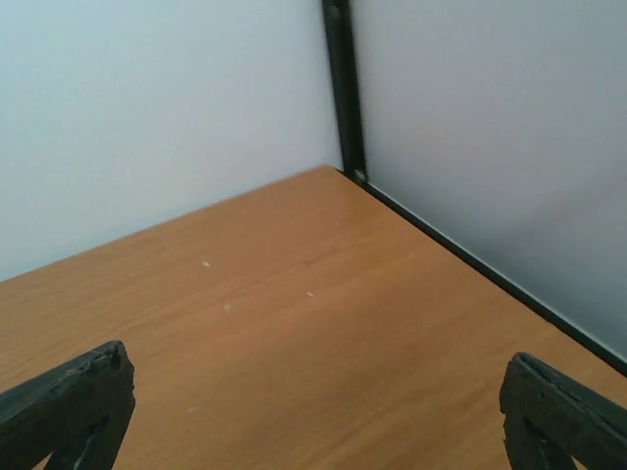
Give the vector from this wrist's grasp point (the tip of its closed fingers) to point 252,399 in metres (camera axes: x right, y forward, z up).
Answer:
(-0.044, 0.172, -0.084)

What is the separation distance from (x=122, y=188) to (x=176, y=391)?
28.8 cm

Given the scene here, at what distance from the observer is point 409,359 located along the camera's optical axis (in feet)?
0.89

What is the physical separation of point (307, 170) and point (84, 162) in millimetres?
284

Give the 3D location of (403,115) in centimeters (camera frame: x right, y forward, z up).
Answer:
(10.5, 44.7, 13.8)

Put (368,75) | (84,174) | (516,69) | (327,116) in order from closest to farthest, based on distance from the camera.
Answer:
(516,69) → (84,174) → (368,75) → (327,116)

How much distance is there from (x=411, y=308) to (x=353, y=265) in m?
0.08

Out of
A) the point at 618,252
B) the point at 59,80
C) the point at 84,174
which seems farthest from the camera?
the point at 84,174

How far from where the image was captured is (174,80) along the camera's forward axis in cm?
44.2

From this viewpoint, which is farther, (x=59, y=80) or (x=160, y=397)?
(x=59, y=80)

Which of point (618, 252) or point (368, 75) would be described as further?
point (368, 75)

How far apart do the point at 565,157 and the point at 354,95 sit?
306mm

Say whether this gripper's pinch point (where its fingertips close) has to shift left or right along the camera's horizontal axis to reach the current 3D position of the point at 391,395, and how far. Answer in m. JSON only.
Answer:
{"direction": "right", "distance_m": 0.050}

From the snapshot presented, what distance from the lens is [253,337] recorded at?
31.4 centimetres

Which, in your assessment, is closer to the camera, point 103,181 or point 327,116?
point 103,181

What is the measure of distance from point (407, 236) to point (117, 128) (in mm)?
349

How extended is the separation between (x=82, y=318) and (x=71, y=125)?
21.2cm

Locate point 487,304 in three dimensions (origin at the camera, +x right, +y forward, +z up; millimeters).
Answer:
(137, 301, -56)

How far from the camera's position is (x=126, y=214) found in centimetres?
48.7

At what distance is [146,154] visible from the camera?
46.5cm

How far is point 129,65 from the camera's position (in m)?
0.42

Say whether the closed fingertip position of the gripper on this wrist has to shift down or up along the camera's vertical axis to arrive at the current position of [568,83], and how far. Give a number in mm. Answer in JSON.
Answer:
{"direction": "up", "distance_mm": 134}

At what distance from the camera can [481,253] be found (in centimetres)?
39.9

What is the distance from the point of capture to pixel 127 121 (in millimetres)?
441

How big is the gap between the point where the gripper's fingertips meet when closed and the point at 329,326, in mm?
219

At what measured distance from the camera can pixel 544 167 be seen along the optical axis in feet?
0.97

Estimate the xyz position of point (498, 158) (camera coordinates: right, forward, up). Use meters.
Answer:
(0.163, 0.336, 0.066)
